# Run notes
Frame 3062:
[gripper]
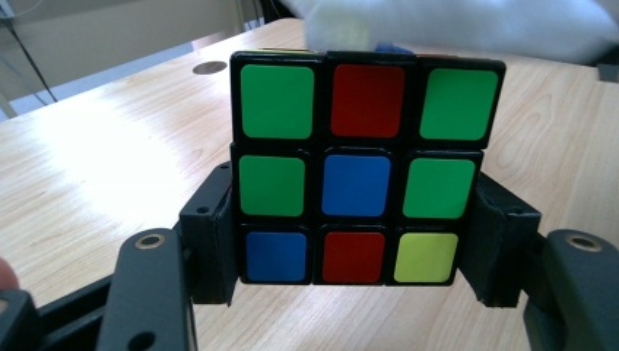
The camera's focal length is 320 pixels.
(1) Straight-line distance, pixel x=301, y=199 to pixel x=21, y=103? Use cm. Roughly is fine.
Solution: 161 centimetres
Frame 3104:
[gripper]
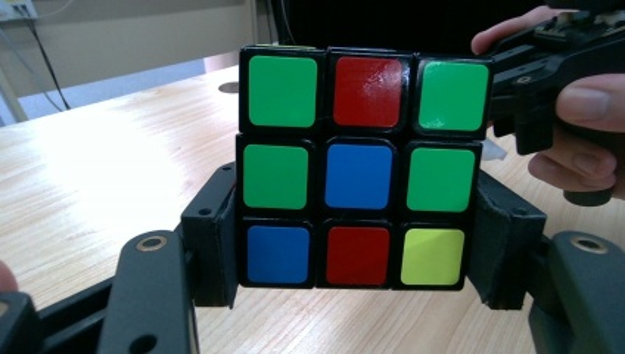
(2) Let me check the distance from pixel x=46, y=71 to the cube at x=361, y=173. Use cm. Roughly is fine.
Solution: 159 centimetres
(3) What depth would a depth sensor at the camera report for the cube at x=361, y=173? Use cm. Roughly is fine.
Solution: 8 centimetres
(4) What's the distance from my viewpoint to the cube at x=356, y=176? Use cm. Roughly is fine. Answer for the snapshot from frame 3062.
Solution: 8 centimetres
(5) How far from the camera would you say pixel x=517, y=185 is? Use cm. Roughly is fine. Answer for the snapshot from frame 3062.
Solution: 23 centimetres
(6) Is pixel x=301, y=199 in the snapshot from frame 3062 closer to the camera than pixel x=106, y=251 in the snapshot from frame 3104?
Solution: yes
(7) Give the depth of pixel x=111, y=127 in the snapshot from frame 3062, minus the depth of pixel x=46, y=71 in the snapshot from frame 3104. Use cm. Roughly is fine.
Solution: -88 centimetres
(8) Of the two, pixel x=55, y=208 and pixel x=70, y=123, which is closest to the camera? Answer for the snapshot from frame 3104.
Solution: pixel x=55, y=208
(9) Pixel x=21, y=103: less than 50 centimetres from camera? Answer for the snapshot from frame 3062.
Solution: no
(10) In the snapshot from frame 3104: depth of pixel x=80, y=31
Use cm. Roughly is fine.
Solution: 124 centimetres
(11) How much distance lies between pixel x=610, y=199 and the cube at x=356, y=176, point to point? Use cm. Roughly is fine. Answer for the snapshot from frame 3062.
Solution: 24 centimetres
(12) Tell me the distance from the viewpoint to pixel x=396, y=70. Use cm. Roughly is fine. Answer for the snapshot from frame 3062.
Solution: 7 centimetres
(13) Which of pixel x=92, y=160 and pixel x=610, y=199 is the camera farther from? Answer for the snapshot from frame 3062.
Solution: pixel x=92, y=160
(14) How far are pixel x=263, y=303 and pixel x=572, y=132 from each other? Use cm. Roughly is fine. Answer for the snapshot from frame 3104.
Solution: 20 centimetres
